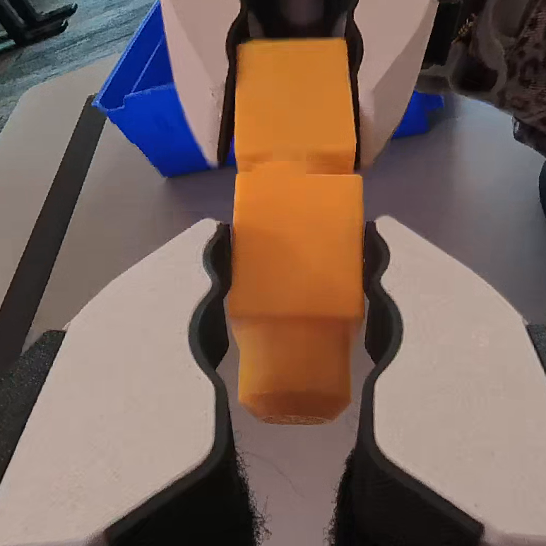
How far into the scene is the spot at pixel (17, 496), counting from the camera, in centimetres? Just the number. 7.0
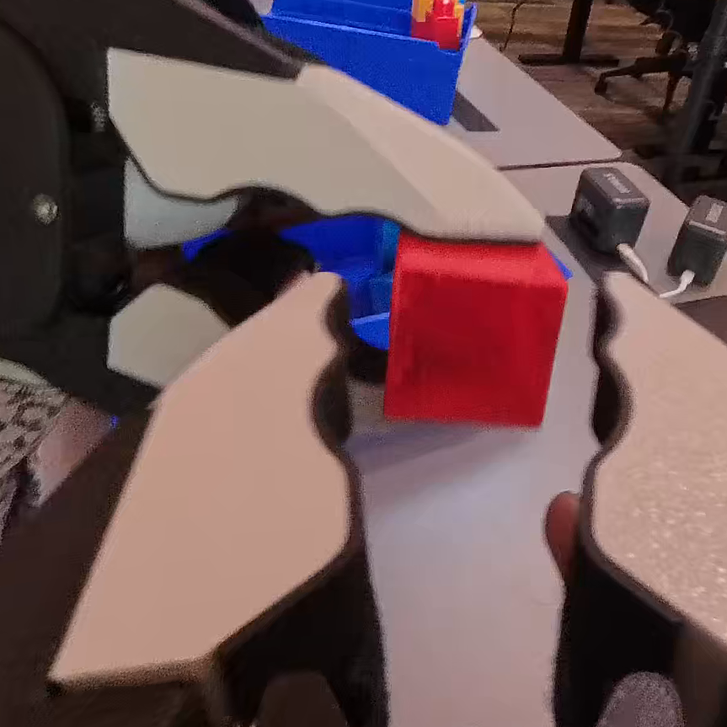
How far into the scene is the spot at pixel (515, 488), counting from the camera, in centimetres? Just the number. 44.1
